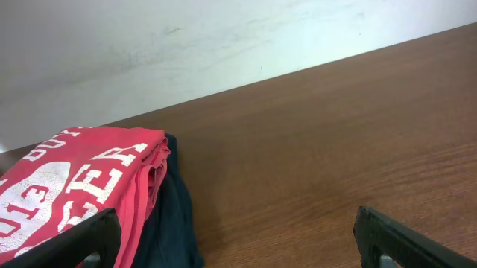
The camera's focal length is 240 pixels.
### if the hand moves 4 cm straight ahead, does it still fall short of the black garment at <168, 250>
yep

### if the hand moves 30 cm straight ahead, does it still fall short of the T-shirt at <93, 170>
nope

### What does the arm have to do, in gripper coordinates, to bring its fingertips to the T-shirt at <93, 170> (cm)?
14.2 cm left, 6.3 cm down and 12.5 cm forward

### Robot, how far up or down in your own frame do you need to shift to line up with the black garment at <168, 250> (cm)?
12.6 cm down

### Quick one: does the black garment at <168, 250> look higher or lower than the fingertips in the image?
lower

